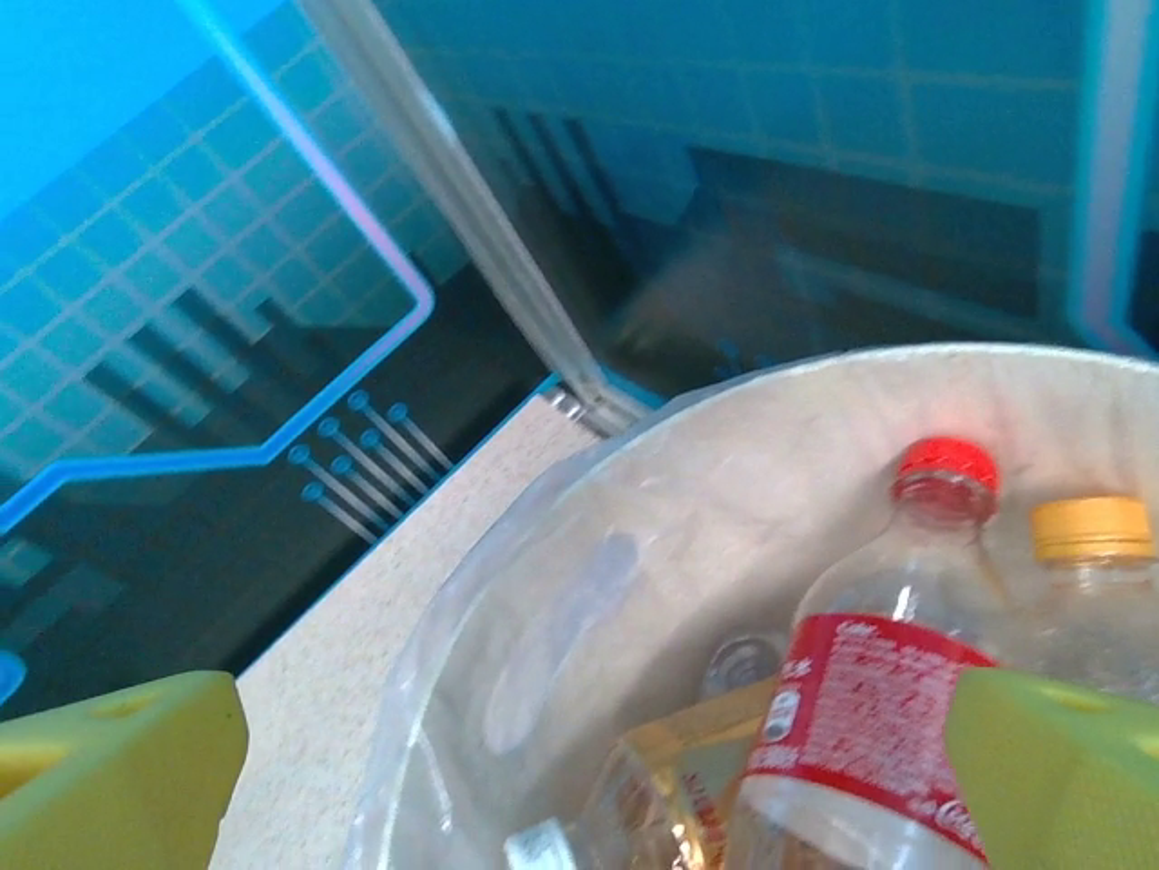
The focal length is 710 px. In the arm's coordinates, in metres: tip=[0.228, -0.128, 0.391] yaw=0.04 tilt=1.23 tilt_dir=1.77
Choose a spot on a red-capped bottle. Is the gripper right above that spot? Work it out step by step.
Red-capped bottle: at (888, 689)
Going straight down, the gripper lands at: (782, 864)
Error right in the picture ≈ 0.033 m
Error up in the picture ≈ 0.034 m
Picture right, in the arm's axes = (cos(yaw), sin(yaw)) = (cos(0.04), sin(0.04)) = (0.999, 0.040)
Picture up, in the arm's axes = (-sin(yaw), cos(yaw)) = (-0.040, 0.999)
Move = error right * picture right + error up * picture up = 0.033 * (0.999, 0.040) + 0.034 * (-0.040, 0.999) = (0.032, 0.035) m
Goal = tip + move = (0.228, -0.128) + (0.032, 0.035) = (0.260, -0.093) m
Distance to move = sqrt(0.032^2 + 0.035^2) = 0.047 m
Lined up (within 0.02 m)? 0.047 >= 0.02, so no
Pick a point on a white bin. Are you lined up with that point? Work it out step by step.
White bin: at (727, 455)
Going straight down, the gripper lands at: (782, 864)
Error right in the picture ≈ 0.004 m
Error up in the picture ≈ 0.126 m
Picture right, in the arm's axes = (cos(yaw), sin(yaw)) = (cos(0.04), sin(0.04)) = (0.999, 0.040)
Picture up, in the arm's axes = (-sin(yaw), cos(yaw)) = (-0.040, 0.999)
Move = error right * picture right + error up * picture up = 0.004 * (0.999, 0.040) + 0.126 * (-0.040, 0.999) = (-0.001, 0.126) m
Goal = tip + move = (0.228, -0.128) + (-0.001, 0.126) = (0.227, -0.002) m
Distance to move = sqrt((-0.001)^2 + 0.126^2) = 0.126 m
Lined up (within 0.02 m)? 0.126 >= 0.02, so no
